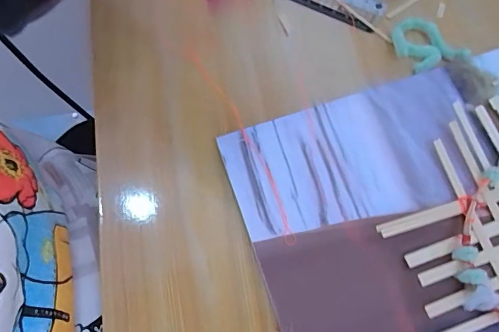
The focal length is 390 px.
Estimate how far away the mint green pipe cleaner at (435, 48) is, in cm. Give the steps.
Opposite edges: (413, 17), (467, 60)
Real size ≈ 4.6 cm
Size in pixels = √((467 − 413)² + (60 − 17)²) = 69 px
Distance from the camera = focal length × real size / size in pixels = 390 × 4.6 / 69 = 26.0 cm
